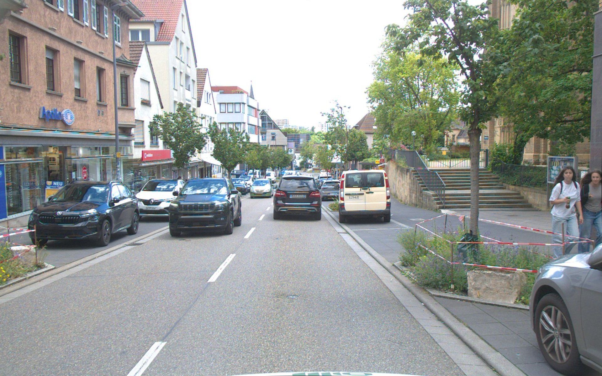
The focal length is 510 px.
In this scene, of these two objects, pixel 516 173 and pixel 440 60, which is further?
pixel 516 173

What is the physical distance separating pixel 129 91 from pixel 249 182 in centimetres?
2600

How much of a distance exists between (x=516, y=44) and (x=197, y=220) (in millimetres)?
9719

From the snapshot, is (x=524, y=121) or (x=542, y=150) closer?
(x=524, y=121)

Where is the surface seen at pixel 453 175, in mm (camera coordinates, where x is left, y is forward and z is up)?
(-7815, 26826, 468)

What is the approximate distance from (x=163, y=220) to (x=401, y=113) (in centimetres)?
3441

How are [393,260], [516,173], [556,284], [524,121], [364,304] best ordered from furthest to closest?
[516,173] > [524,121] > [393,260] > [364,304] > [556,284]

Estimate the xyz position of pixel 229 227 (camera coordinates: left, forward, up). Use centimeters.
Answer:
(229, 1513, -120)

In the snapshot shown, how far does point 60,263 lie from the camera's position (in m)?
10.0

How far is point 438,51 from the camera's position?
7935 mm

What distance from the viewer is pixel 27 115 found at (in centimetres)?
1736

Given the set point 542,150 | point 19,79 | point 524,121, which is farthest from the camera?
point 542,150

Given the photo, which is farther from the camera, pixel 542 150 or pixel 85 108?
pixel 542 150

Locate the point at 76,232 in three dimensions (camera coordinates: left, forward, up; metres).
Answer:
(5.39, 11.88, -1.07)

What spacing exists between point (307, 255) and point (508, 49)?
17.8 feet

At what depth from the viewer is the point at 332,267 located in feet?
30.1

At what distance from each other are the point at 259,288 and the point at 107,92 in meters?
20.6

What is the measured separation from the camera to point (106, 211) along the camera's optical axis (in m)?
12.5

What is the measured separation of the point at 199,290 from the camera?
7204 millimetres

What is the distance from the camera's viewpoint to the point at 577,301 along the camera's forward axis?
3813mm

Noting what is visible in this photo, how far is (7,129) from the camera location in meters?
16.1

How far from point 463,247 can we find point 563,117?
1589cm

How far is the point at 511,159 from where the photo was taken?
2615 centimetres
